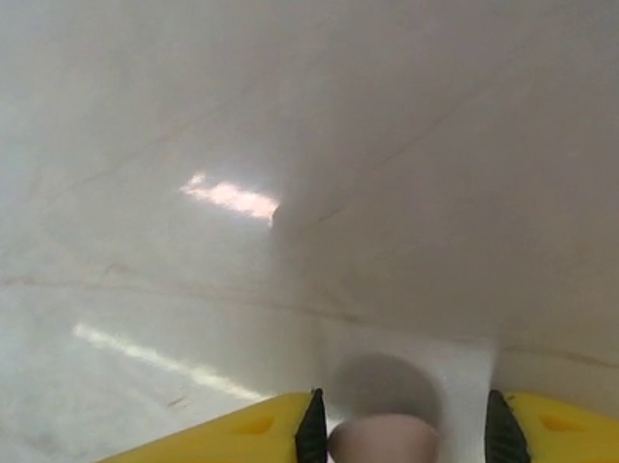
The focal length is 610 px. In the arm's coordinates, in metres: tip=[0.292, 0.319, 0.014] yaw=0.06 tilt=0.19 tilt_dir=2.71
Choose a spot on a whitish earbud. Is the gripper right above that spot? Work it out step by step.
Whitish earbud: pixel (384, 454)
Spot straight below the gripper: (406, 423)
Error right in the picture ≈ -0.003 m
Error up in the picture ≈ -0.002 m
Picture right, in the arm's axes = (cos(yaw), sin(yaw)) = (cos(0.06), sin(0.06)) = (0.998, 0.060)
Picture up, in the arm's axes = (-sin(yaw), cos(yaw)) = (-0.060, 0.998)
Move = error right × picture right + error up × picture up = -0.003 × (0.998, 0.060) + (-0.002) × (-0.060, 0.998) = (-0.003, -0.002) m
Goal = tip + move = (0.292, 0.319) + (-0.003, -0.002) = (0.289, 0.317) m
Length of the move = √((-0.003)² + (-0.002)²) = 0.004 m
Lined up (within 0.02 m)? 0.004 < 0.02, so yes
